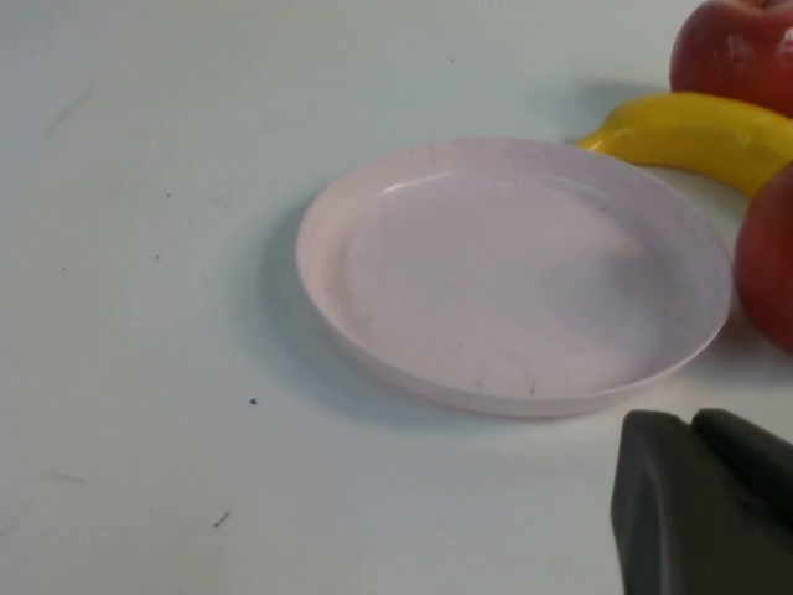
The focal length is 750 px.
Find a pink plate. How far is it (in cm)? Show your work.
Pixel: (514, 274)
Endpoints: (295, 254), (731, 300)
Apparent size = √((731 − 295)² + (300 − 254)²) = 438 px
Physical size ≈ 18.0 cm
Depth = focal length × physical size / apparent size = 750 × 18.0 / 438 = 30.8 cm
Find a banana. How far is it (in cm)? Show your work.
Pixel: (700, 130)
Endpoints: (679, 169), (700, 95)
Apparent size = √((700 − 679)² + (169 − 95)²) = 77 px
Physical size ≈ 3.8 cm
Depth = focal length × physical size / apparent size = 750 × 3.8 / 77 = 37.0 cm
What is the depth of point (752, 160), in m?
0.376
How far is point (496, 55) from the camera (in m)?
0.518
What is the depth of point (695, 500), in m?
0.084
